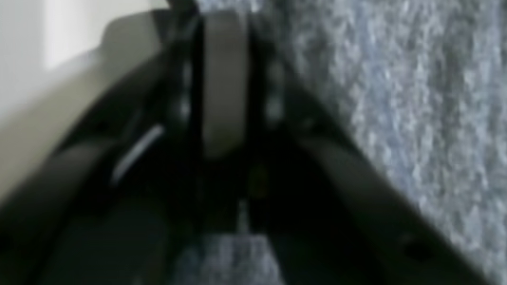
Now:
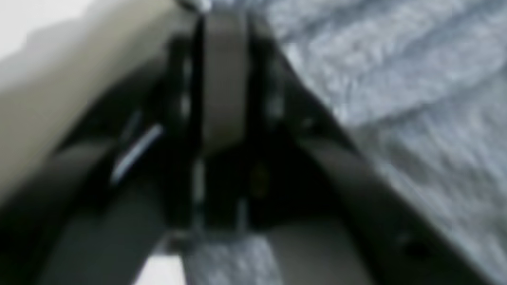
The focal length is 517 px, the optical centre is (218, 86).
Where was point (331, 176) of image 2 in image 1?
on the gripper
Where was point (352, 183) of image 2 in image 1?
on the gripper
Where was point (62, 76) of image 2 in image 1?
out of view
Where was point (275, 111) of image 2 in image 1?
on the gripper
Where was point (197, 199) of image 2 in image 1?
on the gripper
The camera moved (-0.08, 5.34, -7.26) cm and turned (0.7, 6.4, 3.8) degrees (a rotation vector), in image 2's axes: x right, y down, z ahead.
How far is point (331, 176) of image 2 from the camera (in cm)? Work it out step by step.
Same point in image 1: it moves with the camera, so can't triangulate
Depth: about 7.6 cm
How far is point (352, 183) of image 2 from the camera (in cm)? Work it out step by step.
Same point in image 1: it moves with the camera, so can't triangulate
Depth: about 7.5 cm
